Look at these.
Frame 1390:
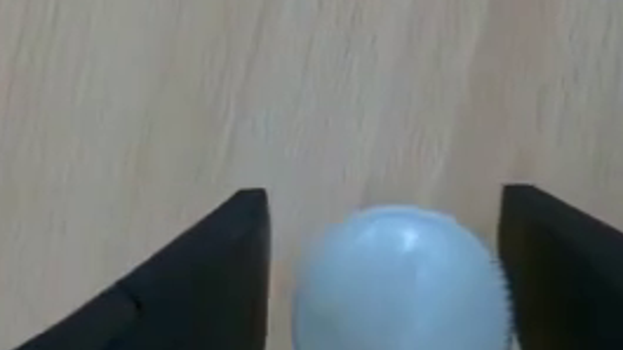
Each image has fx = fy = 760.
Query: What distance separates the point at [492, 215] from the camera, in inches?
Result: 6.0
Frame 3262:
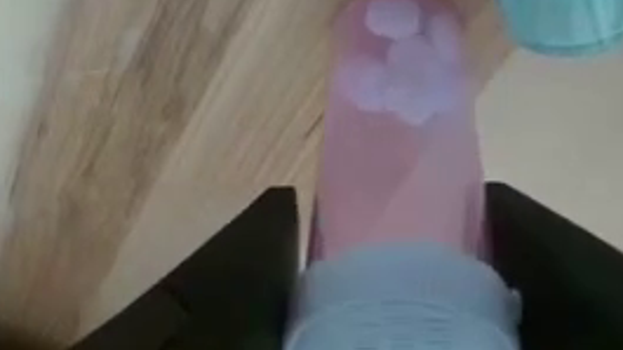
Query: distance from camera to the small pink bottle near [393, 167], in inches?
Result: 3.7
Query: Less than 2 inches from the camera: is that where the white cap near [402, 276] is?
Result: no
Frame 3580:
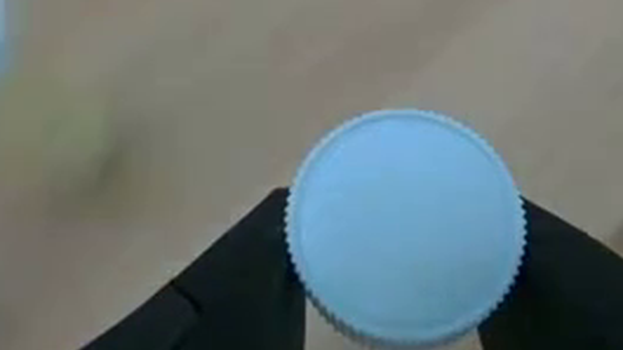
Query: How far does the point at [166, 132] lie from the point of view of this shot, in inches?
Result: 6.8
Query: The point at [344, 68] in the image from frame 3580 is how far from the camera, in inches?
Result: 6.7
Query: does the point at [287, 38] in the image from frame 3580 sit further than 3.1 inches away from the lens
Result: yes
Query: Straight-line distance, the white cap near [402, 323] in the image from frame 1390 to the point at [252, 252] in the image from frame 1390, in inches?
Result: 0.8
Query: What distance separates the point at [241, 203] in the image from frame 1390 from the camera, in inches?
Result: 3.9
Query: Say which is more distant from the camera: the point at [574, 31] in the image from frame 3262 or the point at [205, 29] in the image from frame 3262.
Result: point at [205, 29] in the image from frame 3262
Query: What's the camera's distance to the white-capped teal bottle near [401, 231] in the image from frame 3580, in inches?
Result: 3.3
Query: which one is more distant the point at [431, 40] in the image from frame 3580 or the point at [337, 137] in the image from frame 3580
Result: point at [431, 40] in the image from frame 3580
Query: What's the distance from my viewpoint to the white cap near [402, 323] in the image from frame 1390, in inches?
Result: 3.6
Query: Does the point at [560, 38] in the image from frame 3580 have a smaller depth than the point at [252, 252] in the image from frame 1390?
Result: no
